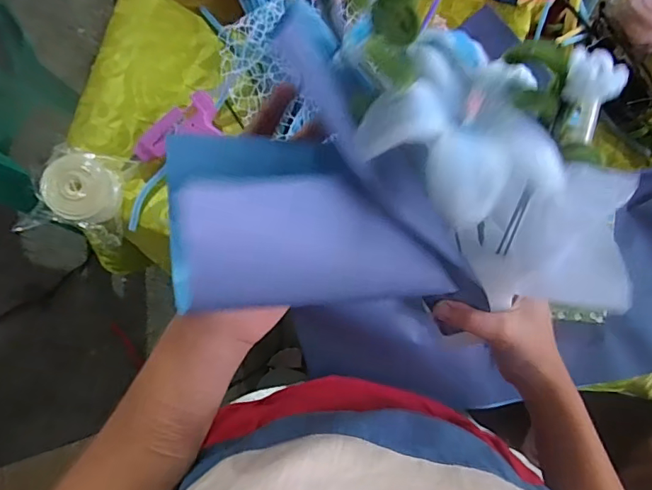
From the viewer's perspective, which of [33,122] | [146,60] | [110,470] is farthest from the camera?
[33,122]

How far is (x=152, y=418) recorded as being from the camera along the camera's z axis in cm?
30.5

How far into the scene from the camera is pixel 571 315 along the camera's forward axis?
547 mm

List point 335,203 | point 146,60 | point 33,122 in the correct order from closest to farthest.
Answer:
point 335,203 → point 146,60 → point 33,122

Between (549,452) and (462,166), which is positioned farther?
(549,452)

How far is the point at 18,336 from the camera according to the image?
47.32 inches

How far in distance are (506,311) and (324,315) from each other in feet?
0.818

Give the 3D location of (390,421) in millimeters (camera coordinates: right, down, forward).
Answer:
(46, 122, 327)

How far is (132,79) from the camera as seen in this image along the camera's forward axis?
60.1cm

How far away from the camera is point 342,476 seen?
259 mm

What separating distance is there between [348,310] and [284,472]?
32.1cm

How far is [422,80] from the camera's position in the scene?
25.2cm

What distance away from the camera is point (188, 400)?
0.308 metres

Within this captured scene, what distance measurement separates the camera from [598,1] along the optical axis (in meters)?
0.606

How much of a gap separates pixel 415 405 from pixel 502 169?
0.993 feet

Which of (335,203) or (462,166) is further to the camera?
(335,203)

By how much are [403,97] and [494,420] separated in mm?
499

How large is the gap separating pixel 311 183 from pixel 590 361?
1.639 ft

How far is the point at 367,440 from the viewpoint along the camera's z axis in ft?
0.998

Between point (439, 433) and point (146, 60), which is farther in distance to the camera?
point (146, 60)

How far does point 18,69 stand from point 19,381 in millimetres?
689

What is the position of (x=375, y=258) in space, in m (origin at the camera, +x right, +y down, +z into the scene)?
(0.030, 0.008, 0.276)

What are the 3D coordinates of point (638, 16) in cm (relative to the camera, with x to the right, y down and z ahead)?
(39.9, -28.9, 58.6)
